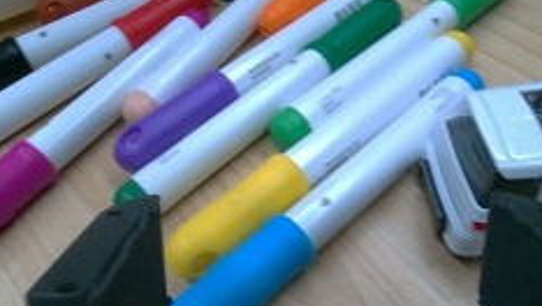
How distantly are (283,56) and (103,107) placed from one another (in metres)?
0.067

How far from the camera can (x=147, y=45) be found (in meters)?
0.196

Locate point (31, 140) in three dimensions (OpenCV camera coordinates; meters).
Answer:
(-0.080, -0.004, 0.170)

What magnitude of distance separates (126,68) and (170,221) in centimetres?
6.2

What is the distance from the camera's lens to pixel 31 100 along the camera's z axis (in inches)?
7.35

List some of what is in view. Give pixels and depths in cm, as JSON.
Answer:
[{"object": "blue-capped marker", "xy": [299, 235], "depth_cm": 13.7}]

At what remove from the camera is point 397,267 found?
145mm

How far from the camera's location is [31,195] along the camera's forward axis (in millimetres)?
165

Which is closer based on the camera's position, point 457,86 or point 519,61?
point 457,86

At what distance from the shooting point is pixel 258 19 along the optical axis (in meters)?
0.208

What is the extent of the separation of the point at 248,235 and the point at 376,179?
0.041m

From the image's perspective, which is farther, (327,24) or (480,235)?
(327,24)

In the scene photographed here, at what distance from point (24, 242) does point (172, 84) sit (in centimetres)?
7.3

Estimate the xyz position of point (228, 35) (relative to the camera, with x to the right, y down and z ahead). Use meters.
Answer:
(-0.017, -0.045, 0.200)

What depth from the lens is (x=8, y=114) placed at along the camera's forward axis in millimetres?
183

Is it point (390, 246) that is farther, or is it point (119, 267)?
point (390, 246)

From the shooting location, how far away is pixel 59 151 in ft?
0.561

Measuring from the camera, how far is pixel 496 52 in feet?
0.657
